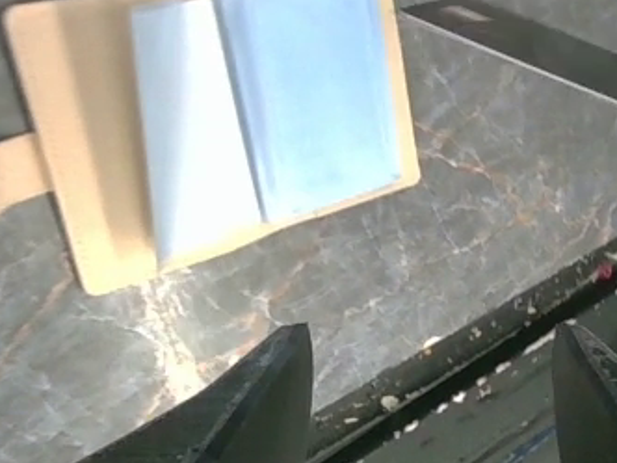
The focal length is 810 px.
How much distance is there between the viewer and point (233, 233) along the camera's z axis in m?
0.330

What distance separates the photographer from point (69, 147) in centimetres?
29.8

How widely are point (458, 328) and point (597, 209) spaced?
0.121 metres

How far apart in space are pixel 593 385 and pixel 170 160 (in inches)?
8.62

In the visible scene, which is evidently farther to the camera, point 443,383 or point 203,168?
point 443,383

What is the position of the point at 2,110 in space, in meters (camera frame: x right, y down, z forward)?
(-0.100, -0.040, 0.290)

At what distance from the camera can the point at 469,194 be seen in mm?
405

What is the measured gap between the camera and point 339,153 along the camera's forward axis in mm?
351

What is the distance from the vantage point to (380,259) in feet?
1.254

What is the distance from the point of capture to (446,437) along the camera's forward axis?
42.4cm

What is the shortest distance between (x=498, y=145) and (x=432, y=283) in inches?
3.15

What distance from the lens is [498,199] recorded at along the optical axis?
41.6 centimetres

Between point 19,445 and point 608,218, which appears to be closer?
point 19,445

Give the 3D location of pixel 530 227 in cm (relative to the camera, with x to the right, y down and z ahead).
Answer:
(12.3, -0.2, 43.2)

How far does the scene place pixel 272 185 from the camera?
1.107ft

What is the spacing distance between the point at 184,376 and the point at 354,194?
10.5 cm

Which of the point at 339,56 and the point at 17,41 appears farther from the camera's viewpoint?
the point at 339,56
